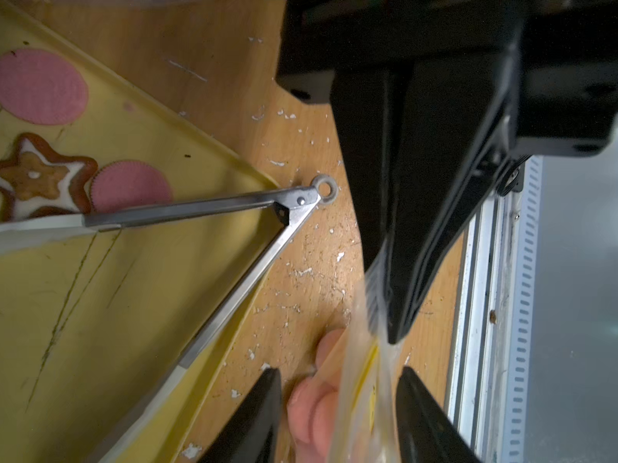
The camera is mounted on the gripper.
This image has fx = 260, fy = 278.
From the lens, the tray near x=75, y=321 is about 171 millimeters away.
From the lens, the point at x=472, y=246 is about 296 millimeters away.
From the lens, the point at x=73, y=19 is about 187 millimeters away.
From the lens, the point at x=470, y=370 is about 276 millimeters away.
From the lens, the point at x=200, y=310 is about 193 millimeters away.
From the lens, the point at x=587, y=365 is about 349 millimeters away.
